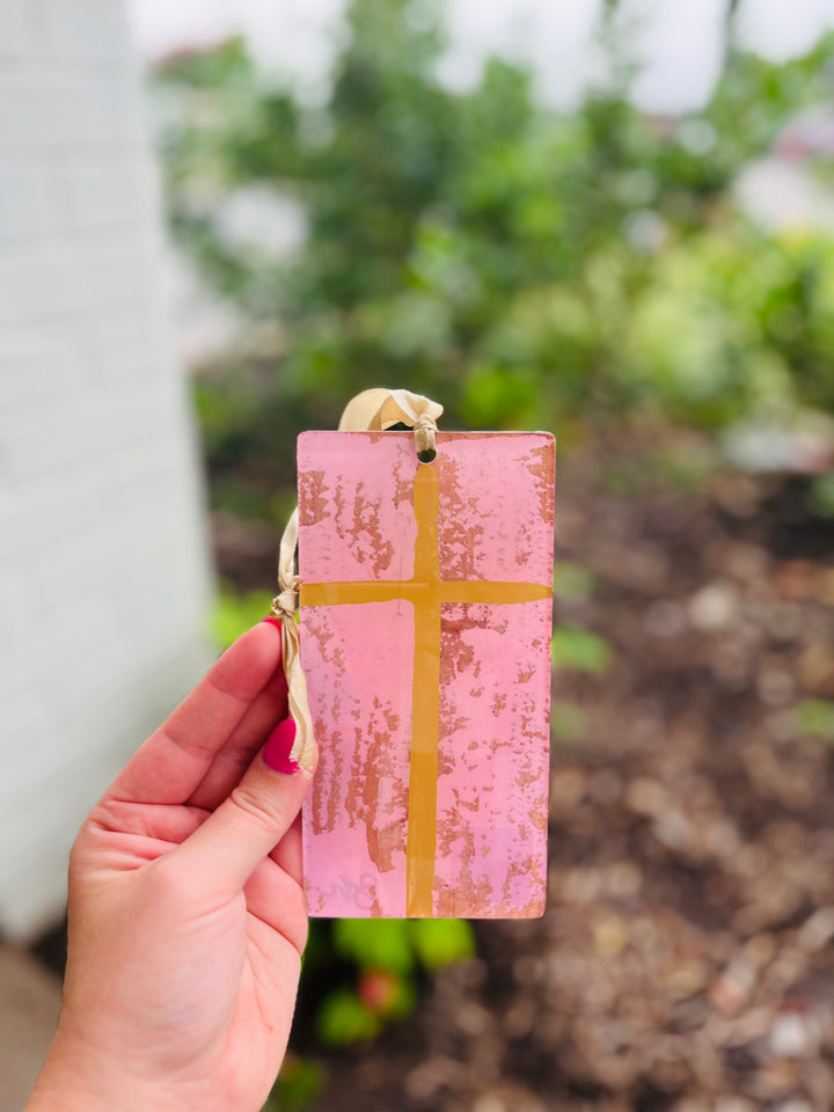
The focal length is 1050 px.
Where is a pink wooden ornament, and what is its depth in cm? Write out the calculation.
Pixel: (426, 672)
Edges: (426, 915), (437, 436)
Span in the image = sqrt((437 - 426)**2 + (915 - 436)**2) = 479 px
Actual span ~ 15.2 cm
Depth = focal length * actual span / span in the image = 1050 * 15.2 / 479 = 33.3 cm
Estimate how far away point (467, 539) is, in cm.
32.5
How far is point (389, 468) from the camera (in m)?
0.321
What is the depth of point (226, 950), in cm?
34.5
